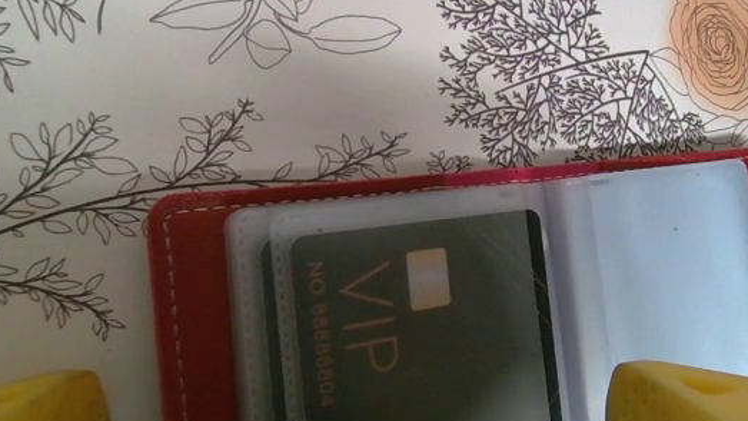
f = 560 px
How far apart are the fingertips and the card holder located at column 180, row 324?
3.5 centimetres

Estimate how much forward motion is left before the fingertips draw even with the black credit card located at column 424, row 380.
0.8 centimetres

